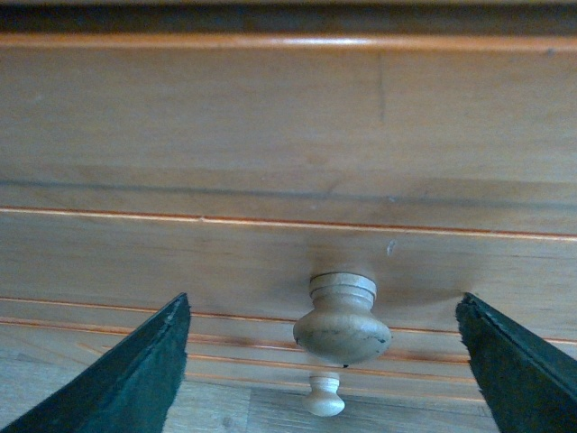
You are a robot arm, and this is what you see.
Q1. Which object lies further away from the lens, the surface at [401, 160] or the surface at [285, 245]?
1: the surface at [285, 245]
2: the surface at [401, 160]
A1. 1

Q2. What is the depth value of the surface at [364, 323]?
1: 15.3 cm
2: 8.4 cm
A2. 2

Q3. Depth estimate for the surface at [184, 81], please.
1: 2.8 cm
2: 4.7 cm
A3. 2

